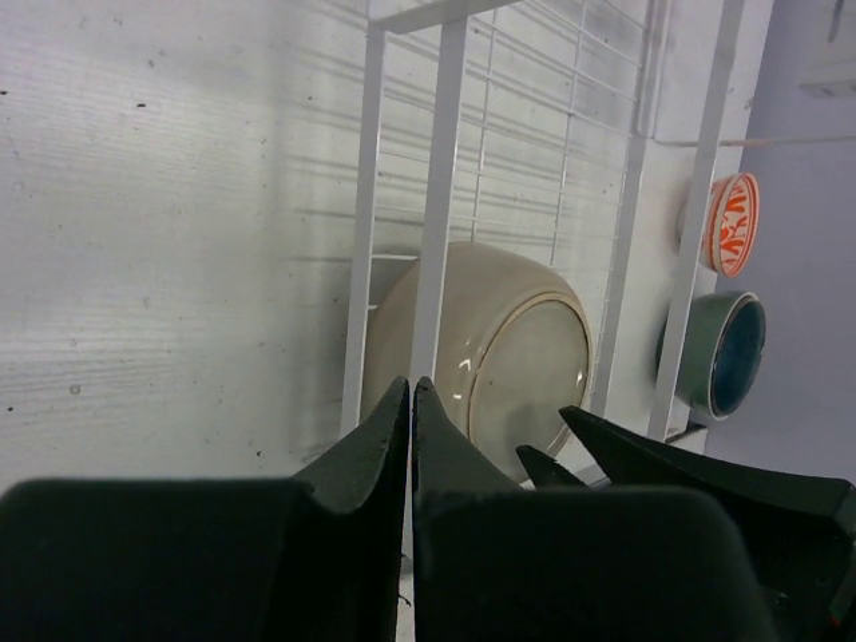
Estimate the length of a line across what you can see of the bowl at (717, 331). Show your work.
True span ~ 14.6 cm
Edge pixels: (710, 416), (733, 291)
Span in the image = sqrt((733 - 710)**2 + (416 - 291)**2) = 127 px
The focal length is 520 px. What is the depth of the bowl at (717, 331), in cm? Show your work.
Depth = focal length * true span / span in the image = 520 * 14.6 / 127 = 59.8 cm
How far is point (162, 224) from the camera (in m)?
0.234
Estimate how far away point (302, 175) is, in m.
0.275
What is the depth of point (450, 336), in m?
0.243
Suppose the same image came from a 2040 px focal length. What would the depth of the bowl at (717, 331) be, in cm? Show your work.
Depth = focal length * true span / span in the image = 2040 * 14.6 / 127 = 234.5 cm
